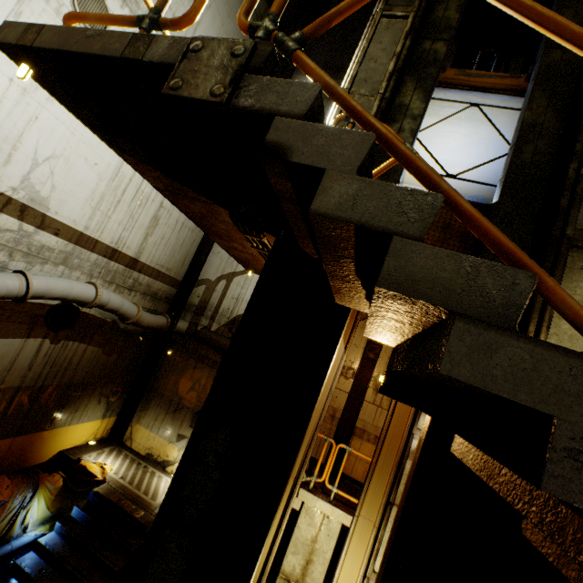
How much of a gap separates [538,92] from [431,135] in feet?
6.54

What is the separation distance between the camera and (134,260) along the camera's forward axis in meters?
9.13

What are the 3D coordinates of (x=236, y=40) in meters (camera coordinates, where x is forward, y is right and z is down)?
(1.70, -0.32, -1.46)

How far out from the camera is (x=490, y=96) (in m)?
4.68

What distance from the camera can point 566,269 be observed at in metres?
3.12

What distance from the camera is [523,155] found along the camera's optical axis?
3.82m

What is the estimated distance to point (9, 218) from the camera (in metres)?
5.93

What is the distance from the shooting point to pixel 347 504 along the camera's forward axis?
7.43m

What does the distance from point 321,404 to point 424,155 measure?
6.15 metres

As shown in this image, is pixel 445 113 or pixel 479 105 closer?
pixel 479 105

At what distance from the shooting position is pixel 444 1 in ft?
15.4

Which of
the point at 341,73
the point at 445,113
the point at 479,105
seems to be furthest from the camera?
the point at 341,73

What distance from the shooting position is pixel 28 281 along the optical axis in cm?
552

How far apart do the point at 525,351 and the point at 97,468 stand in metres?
11.4

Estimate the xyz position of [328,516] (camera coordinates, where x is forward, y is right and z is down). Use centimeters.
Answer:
(706, 89, 544)

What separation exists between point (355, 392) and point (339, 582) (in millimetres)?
4464

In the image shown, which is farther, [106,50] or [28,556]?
[28,556]

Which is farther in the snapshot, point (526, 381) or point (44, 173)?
point (44, 173)

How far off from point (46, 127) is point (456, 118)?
8088mm

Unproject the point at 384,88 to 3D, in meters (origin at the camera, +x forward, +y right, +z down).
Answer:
(4.10, 1.31, -2.85)

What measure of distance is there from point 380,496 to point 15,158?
33.4 ft

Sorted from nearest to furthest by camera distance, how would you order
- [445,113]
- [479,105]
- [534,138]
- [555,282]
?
[555,282]
[534,138]
[479,105]
[445,113]

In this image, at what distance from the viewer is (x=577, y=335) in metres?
2.95
